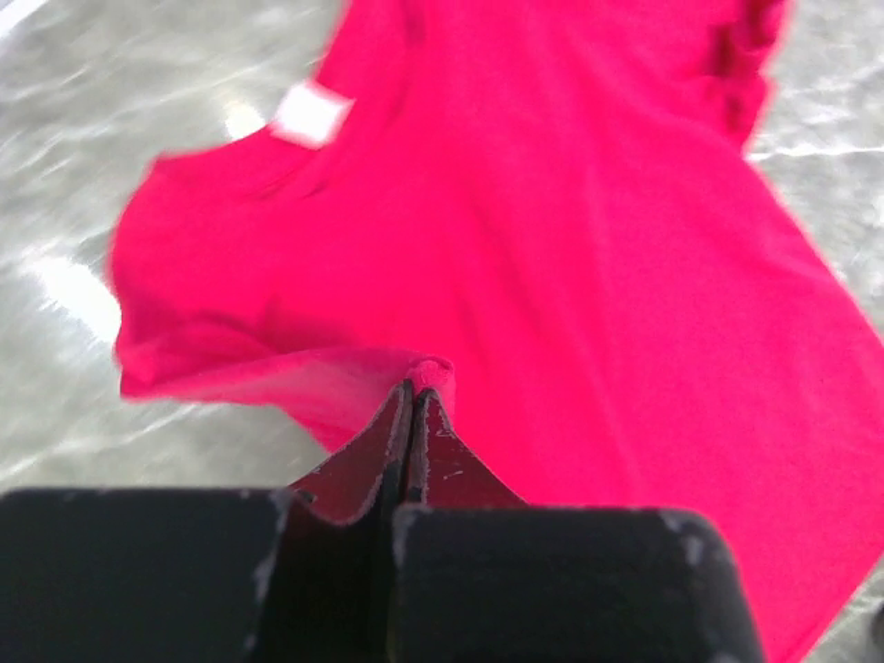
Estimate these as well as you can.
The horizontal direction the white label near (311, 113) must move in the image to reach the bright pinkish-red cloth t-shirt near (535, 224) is right.
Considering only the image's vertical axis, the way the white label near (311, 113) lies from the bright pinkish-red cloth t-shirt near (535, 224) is up.
